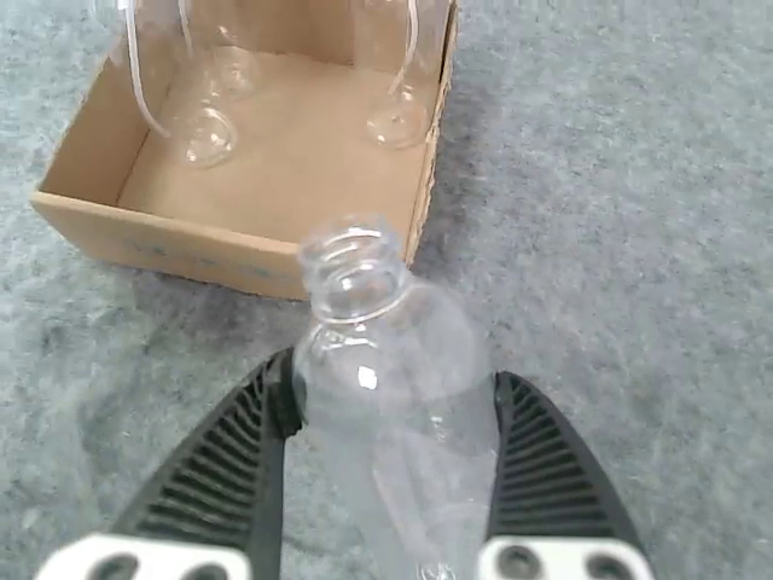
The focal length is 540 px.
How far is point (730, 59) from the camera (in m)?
0.36
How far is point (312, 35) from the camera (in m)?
0.30
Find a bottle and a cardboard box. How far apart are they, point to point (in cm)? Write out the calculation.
Bottle: pixel (395, 383), depth ≈ 12.0 cm
Cardboard box: pixel (111, 151), depth ≈ 26.3 cm
Offset across the image ≈ 16.3 cm
Depth offset = 26.3 - 12.0 = 14.3 cm
Distance = √(offset across the image² + depth offset²) = √(16.3² + 14.3²) = 21.7 cm
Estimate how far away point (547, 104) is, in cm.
33.3
